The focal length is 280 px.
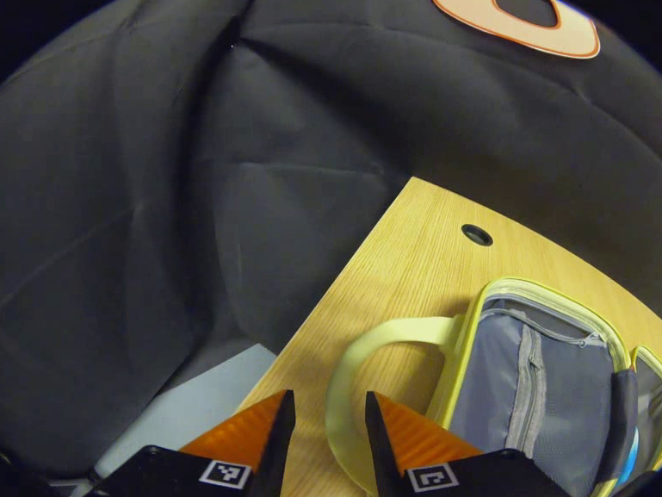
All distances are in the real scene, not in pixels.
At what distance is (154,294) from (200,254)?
13.9 centimetres

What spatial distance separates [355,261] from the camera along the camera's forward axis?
29.2cm

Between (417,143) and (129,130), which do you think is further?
(417,143)

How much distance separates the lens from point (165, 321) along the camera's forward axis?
512 millimetres

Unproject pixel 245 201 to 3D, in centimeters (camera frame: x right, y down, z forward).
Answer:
(-17.1, -11.1, 53.2)

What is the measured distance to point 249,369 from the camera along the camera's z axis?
65.8 centimetres

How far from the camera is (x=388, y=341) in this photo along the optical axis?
18.5 cm

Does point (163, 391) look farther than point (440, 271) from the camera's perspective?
Yes

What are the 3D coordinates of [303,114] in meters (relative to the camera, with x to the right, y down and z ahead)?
(-0.051, -0.283, 0.456)

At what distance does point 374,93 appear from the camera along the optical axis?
1.359 ft

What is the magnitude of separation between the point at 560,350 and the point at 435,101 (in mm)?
448

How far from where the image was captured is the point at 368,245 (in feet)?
1.051

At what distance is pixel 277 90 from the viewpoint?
0.423 metres

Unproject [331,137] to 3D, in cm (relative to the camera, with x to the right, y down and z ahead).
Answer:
(0.1, -24.1, 48.6)

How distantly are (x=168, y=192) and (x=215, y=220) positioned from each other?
0.129 metres

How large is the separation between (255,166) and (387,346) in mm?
451

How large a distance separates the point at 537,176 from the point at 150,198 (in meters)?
0.690

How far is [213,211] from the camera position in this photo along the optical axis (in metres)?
0.528

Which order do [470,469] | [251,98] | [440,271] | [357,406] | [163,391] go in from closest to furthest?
[470,469] → [357,406] → [440,271] → [251,98] → [163,391]

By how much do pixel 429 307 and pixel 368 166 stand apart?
0.366 metres

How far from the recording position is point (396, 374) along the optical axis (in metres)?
0.181

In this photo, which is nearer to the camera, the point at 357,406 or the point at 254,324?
the point at 357,406

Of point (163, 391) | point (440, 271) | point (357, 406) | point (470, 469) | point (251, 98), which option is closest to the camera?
point (470, 469)
